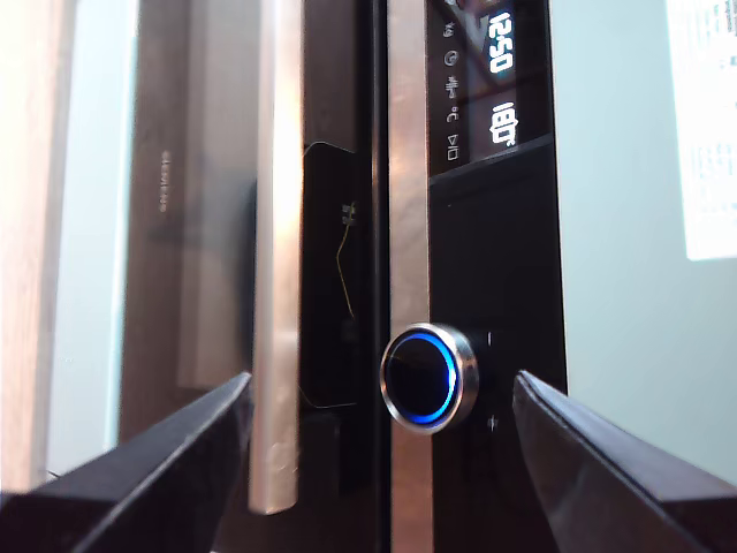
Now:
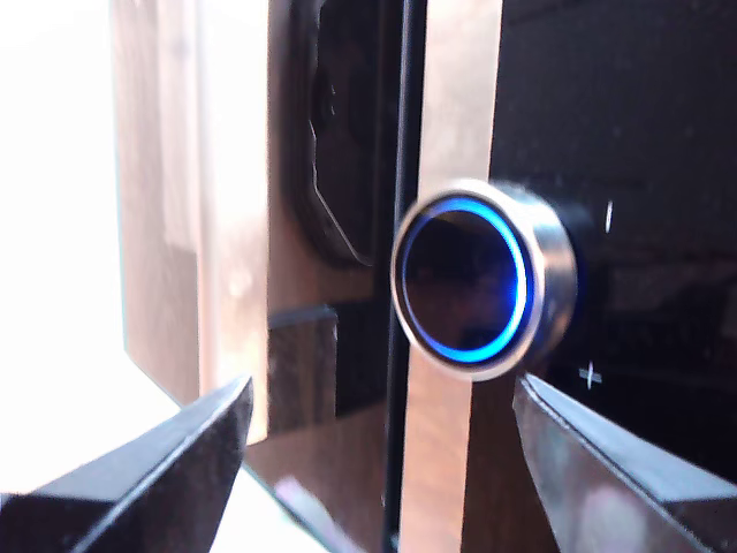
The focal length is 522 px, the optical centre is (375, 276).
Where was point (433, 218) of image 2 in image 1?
[401, 344]
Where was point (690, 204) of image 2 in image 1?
[523, 330]
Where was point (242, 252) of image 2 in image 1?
[284, 374]
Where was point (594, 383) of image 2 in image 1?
[494, 427]
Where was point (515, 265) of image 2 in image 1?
[447, 365]
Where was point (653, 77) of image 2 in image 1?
[500, 274]
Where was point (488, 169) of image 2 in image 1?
[429, 317]
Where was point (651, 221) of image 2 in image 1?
[509, 339]
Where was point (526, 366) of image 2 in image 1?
[460, 424]
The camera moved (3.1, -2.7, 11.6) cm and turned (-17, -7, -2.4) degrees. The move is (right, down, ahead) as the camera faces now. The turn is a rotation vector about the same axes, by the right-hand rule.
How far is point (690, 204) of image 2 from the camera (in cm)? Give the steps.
Same point in image 1: (523, 330)
Lens distortion: small
With the camera's turn undone = (523, 330) rotated by (17, 7, 2.4) degrees = (598, 180)
Parallax in x = 598 - 690 = -92 px
Pixels from centre = 598 - 375 = 223 px
Depth = (focal length * move right - pixels from centre * move ahead) / parallax = (522 * 3.1 - 223 * 11.6) / (-92) = (1618.2 - 2586.8) / (-92) = -968.6 / (-92) = 10.5 cm
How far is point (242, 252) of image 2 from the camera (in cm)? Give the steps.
Same point in image 1: (284, 374)
Lens distortion: small
With the camera's turn undone = (284, 374) rotated by (17, 7, 2.4) degrees = (349, 215)
Parallax in x = 349 - 242 = 107 px
Pixels from centre = 349 - 375 = -26 px
Depth = (focal length * move right - pixels from centre * move ahead) / parallax = (522 * 3.1 - (-26) * 11.6) / 107 = (1618.2 - (-301.6)) / 107 = 1919.8 / 107 = 17.9 cm
